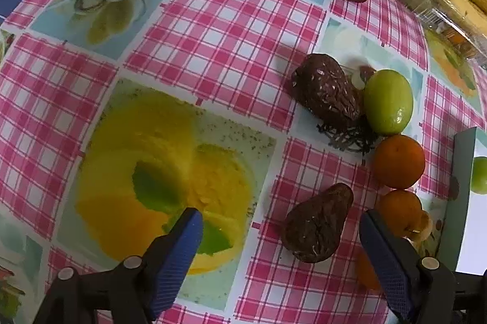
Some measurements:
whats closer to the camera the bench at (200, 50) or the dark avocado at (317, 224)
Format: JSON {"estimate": "dark avocado"}
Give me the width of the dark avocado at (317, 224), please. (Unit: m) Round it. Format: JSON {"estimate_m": 0.03}
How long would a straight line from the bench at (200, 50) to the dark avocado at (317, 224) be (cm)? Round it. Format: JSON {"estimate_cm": 13}
